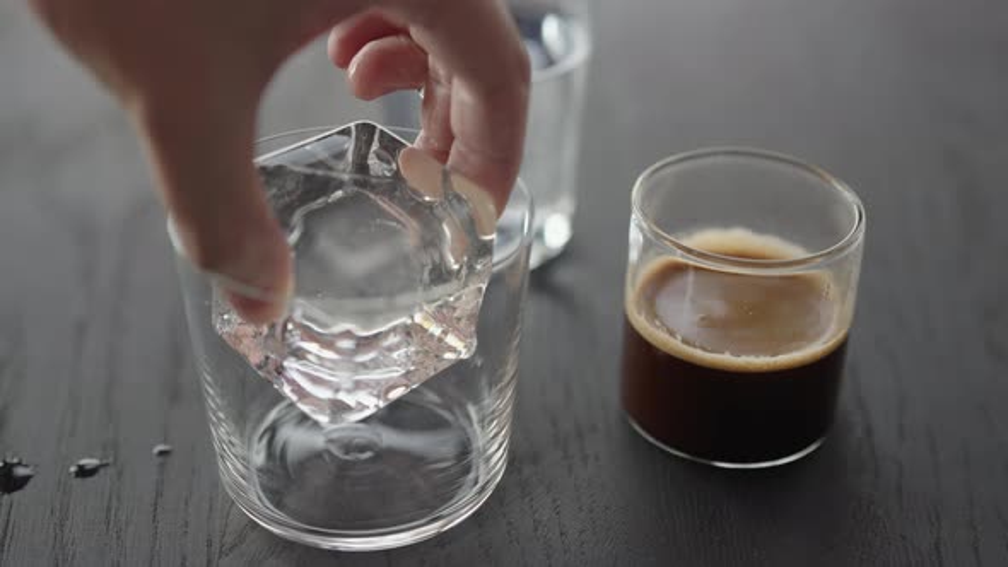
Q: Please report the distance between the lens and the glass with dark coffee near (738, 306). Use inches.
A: about 20 in
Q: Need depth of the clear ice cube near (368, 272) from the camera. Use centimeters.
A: about 48 cm
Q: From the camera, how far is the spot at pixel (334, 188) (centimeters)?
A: about 50 cm
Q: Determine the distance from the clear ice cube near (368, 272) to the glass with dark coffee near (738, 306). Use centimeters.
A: about 9 cm
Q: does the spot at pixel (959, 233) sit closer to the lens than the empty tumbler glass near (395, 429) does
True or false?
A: false
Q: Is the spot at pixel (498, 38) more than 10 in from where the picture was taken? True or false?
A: true
